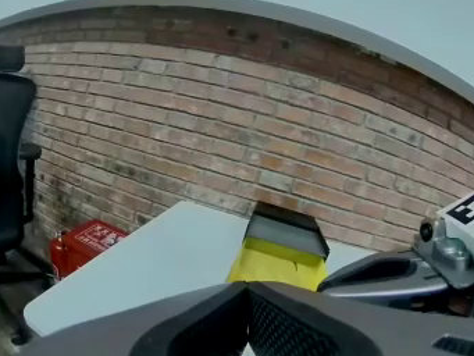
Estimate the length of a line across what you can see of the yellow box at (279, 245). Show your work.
Real size ≈ 21.1 cm
Edges: (242, 242), (328, 251)
Size in pixels = √((328 - 242)² + (251 - 242)²) = 86 px
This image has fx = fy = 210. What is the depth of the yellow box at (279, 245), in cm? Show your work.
Depth = focal length × real size / size in pixels = 210 × 21.1 / 86 = 51.5 cm
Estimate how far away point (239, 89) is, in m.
0.682
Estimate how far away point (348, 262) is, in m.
0.605
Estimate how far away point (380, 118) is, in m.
0.647
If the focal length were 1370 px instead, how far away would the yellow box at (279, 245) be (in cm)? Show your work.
Depth = focal length × real size / size in pixels = 1370 × 21.1 / 86 = 336.1 cm
